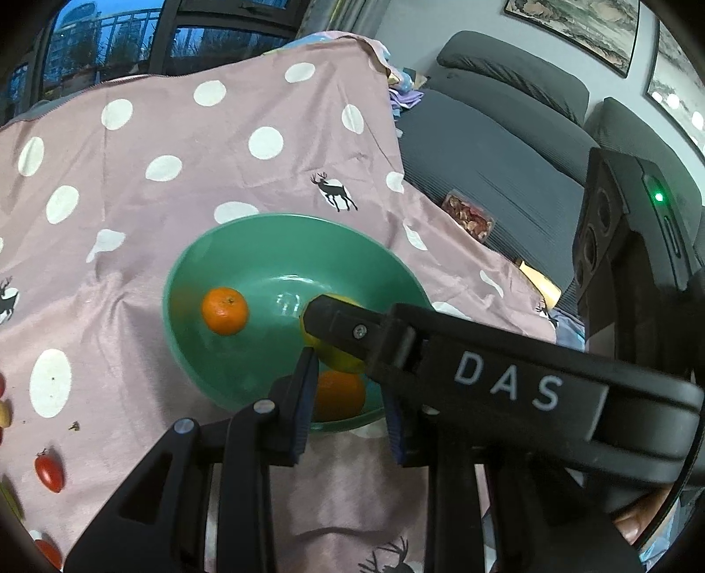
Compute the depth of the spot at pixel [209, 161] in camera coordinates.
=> The spot at pixel [209, 161] is at a depth of 15.5 inches.
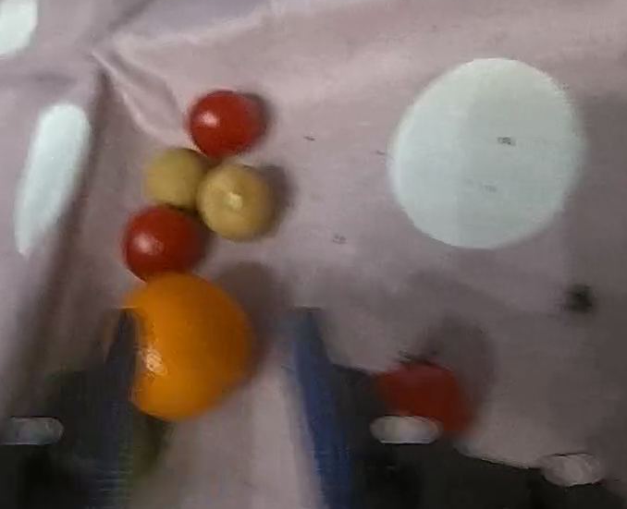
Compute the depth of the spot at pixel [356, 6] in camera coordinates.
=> The spot at pixel [356, 6] is at a depth of 7.8 inches.
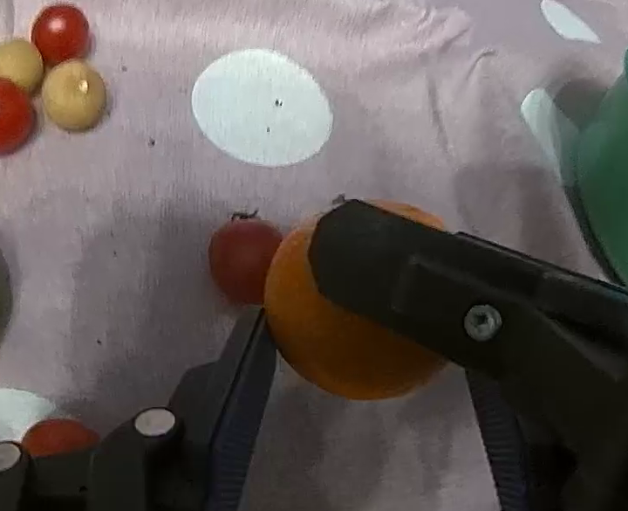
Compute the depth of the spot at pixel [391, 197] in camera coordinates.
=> The spot at pixel [391, 197] is at a depth of 9.4 inches.
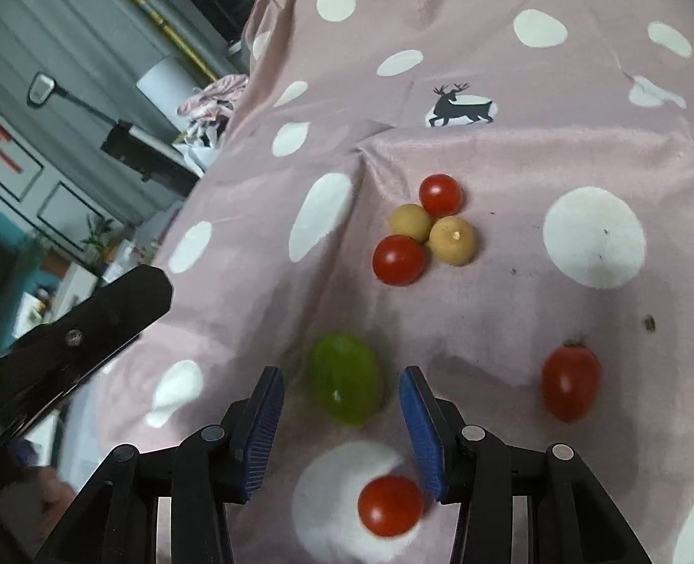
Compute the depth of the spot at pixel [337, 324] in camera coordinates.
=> The spot at pixel [337, 324] is at a depth of 7.1 inches.
